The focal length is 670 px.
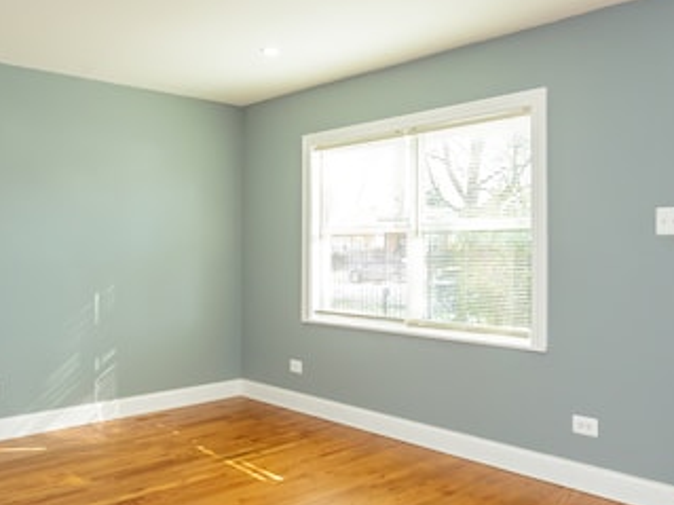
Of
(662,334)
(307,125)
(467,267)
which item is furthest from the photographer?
(307,125)

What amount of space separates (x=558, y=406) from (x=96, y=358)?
3.33 meters

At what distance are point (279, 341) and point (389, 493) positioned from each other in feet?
7.29

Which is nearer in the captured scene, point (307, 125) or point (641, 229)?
point (641, 229)

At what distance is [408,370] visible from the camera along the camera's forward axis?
4.62 metres

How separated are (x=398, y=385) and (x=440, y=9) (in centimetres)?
251

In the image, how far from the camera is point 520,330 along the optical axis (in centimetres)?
407

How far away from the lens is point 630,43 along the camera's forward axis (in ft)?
11.5

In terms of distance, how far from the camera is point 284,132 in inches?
221

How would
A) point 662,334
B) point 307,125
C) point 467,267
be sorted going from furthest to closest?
point 307,125
point 467,267
point 662,334

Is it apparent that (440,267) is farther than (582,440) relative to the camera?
Yes

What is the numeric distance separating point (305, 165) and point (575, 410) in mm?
2792

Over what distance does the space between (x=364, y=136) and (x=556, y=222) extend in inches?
66.6

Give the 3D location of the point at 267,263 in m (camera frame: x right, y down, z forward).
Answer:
(-0.61, 0.09, 5.80)

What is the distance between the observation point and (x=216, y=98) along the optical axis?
18.6ft

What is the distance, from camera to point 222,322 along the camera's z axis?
5.89 meters

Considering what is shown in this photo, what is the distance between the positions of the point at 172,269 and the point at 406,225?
2048mm

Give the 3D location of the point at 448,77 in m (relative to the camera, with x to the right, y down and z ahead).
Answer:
(0.73, -1.16, 4.35)

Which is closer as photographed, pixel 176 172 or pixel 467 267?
pixel 467 267

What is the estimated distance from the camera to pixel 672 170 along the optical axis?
3362mm

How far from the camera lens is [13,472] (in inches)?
155

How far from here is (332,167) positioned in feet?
17.6

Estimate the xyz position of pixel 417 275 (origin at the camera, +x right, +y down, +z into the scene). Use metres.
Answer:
(0.55, 0.16, 4.66)
